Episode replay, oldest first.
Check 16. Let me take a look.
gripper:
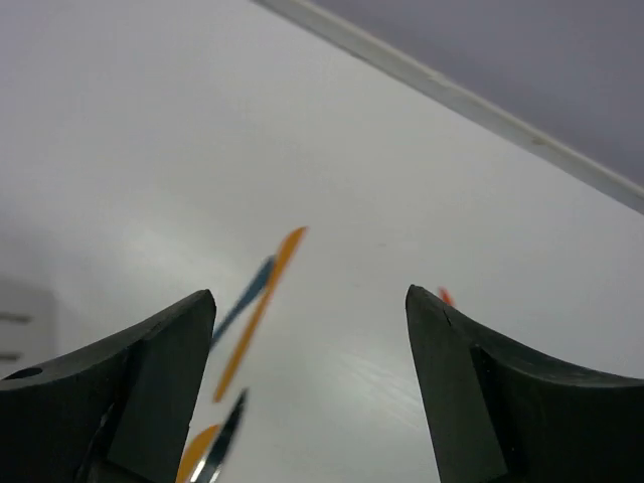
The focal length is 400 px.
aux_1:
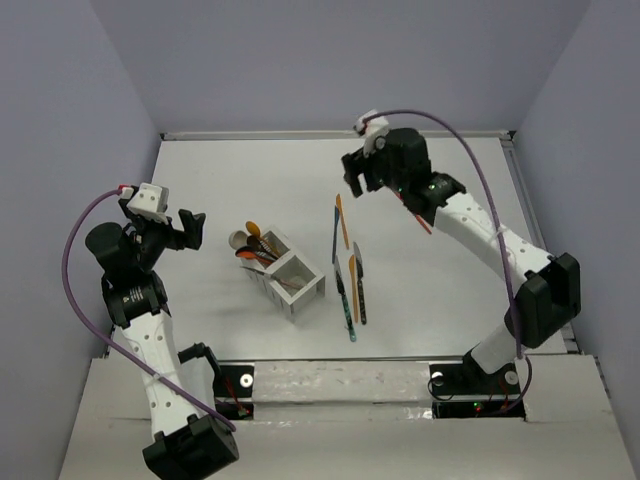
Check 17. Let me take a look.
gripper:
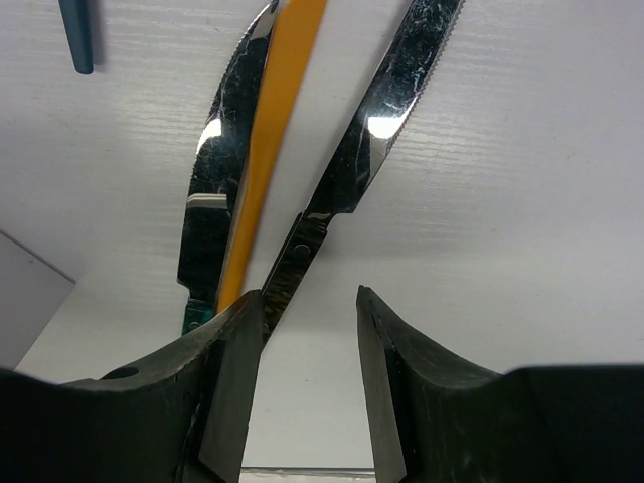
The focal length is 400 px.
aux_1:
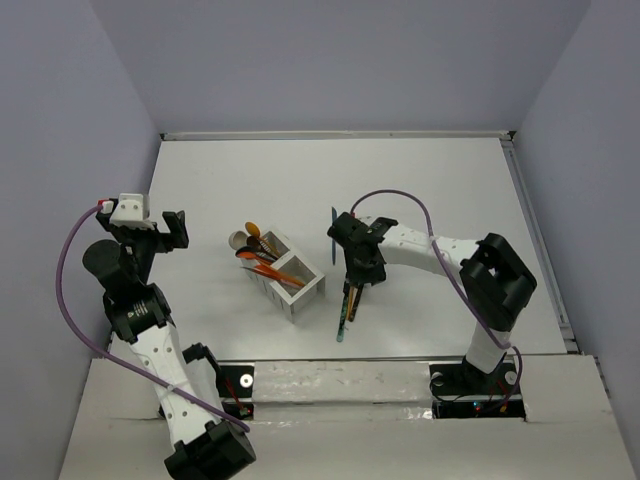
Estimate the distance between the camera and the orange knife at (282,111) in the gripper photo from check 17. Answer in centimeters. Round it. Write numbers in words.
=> Thirteen centimetres.
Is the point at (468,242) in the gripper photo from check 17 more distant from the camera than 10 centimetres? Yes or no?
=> Yes.
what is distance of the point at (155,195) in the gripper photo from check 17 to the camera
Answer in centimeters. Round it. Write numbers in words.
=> Fifteen centimetres.
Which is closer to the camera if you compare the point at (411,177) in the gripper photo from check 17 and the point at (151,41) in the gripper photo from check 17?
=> The point at (151,41) in the gripper photo from check 17.
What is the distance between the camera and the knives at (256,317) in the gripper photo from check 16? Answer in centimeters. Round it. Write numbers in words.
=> Thirty-nine centimetres.
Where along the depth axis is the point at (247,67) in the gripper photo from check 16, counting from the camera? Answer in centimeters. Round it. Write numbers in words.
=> Forty-six centimetres.
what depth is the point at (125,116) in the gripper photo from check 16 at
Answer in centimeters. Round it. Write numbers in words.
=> Forty-three centimetres.
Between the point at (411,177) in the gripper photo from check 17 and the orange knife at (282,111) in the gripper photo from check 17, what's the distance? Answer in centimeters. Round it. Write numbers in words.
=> Five centimetres.
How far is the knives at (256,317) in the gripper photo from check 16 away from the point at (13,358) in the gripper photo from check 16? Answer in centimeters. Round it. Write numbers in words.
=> Twenty-two centimetres.
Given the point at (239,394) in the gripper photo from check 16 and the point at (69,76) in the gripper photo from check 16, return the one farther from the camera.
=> The point at (69,76) in the gripper photo from check 16.
